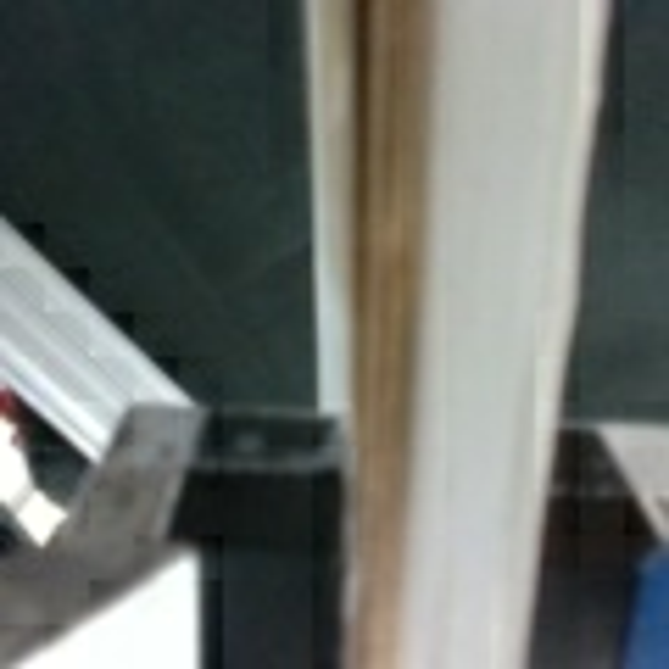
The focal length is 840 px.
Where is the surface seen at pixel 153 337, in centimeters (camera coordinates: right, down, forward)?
(-16.6, -1.9, 67.5)

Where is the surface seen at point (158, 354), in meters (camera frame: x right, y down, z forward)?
(-0.164, -0.006, 0.685)

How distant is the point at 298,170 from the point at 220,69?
0.074 metres

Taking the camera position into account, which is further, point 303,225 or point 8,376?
point 303,225

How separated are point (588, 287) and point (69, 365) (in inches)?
12.10

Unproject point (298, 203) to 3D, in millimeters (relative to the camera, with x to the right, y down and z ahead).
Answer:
(-41, -103, 551)

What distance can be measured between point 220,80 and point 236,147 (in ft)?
0.139

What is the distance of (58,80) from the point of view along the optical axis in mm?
559

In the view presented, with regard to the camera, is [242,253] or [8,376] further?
[242,253]

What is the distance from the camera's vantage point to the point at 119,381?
1.396ft

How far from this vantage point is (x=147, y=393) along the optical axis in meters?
0.433

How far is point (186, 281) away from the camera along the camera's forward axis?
2.056ft

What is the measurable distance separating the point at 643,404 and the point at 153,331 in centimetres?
37.2

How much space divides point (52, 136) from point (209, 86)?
137 millimetres

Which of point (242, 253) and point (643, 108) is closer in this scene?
point (643, 108)

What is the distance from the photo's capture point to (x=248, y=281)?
60.7 cm

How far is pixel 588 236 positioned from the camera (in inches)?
19.91

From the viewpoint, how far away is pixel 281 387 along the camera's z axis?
66.1cm

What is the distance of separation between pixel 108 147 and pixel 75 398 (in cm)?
23.5

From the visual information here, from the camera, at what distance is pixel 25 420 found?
727mm

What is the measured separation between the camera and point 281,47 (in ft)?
1.613
